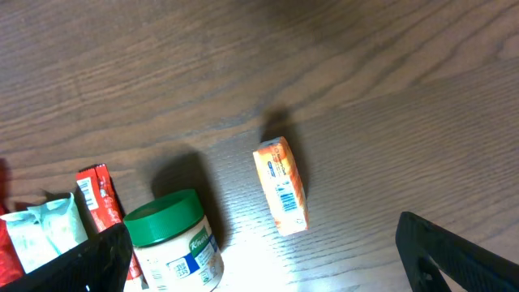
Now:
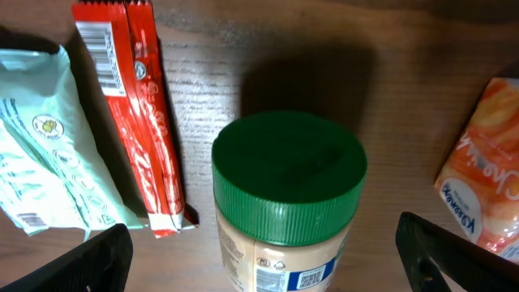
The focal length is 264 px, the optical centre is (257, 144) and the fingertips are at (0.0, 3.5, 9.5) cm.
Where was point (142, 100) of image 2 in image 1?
[105, 207]
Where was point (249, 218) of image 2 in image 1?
[141, 234]
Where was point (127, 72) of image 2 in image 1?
[97, 195]
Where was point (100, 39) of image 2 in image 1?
[85, 184]
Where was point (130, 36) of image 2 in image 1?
[98, 180]
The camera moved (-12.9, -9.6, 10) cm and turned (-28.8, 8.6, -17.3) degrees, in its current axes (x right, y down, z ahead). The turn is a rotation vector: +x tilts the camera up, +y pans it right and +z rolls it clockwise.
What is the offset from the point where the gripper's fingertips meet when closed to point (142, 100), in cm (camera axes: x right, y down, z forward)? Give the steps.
Same point in image 1: (105, 207)
Lens distortion: small
With the camera's turn undone = (105, 207) rotated by (28.8, -8.6, 17.3) degrees = (43, 8)
Parallax in x = 43 - 142 = -99 px
Pixels from centre = 43 - 257 = -214 px
Depth = (focal length * move right - pixels from centre * move ahead) / parallax = (264 * (-12.9) - (-214) * 10) / (-99) = (-3405.6 - (-2140)) / (-99) = -1265.6 / (-99) = 12.8 cm
Right of the camera = (x - centre x) * depth / focal length = (142 - 257) * 12.8 / 264 = -5.6 cm
Down from the camera = (y - centre y) * depth / focal length = (100 - 144) * 12.8 / 264 = -2.1 cm
Offset = (right, down, depth) - fingertips = (-5.6, -2.1, 12.8) - (0.0, 3.5, 9.5) = (-5.6, -5.6, 3.3) cm
Between the fingers? no
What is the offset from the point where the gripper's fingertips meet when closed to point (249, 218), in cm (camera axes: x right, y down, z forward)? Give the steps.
Same point in image 1: (141, 234)
Lens distortion: small
With the camera's turn undone = (141, 234) rotated by (28.8, -8.6, 17.3) degrees = (88, 53)
Parallax in y = 53 - 218 = -165 px
Pixels from centre = 53 - 144 = -91 px
Depth = (focal length * move down - pixels from centre * move ahead) / parallax = (264 * (-9.6) - (-91) * 10) / (-165) = (-2534.4 - (-910)) / (-165) = -1624.4 / (-165) = 9.8 cm
Right of the camera = (x - centre x) * depth / focal length = (249 - 257) * 9.8 / 264 = -0.3 cm
Down from the camera = (y - centre y) * depth / focal length = (218 - 144) * 9.8 / 264 = 2.7 cm
Offset = (right, down, depth) - fingertips = (-0.3, 2.7, 9.8) - (0.0, 3.5, 9.5) = (-0.3, -0.8, 0.3) cm
Between the fingers? maybe
